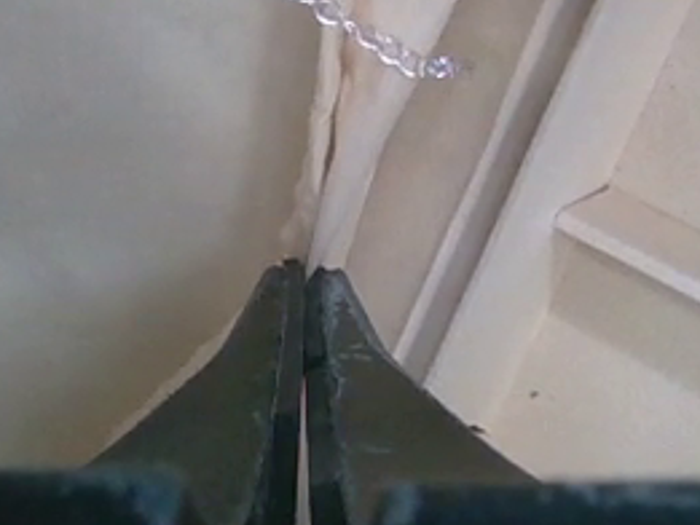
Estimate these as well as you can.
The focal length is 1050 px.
- How far does the camera sit from the spot at [312, 362]? Round it.
- Close to 11 centimeters.
- the depth at the spot at [577, 470]? Round it.
- It's 22 centimeters away.
- depth of the spot at [400, 14]
Round it.
- I'd estimate 14 centimeters.
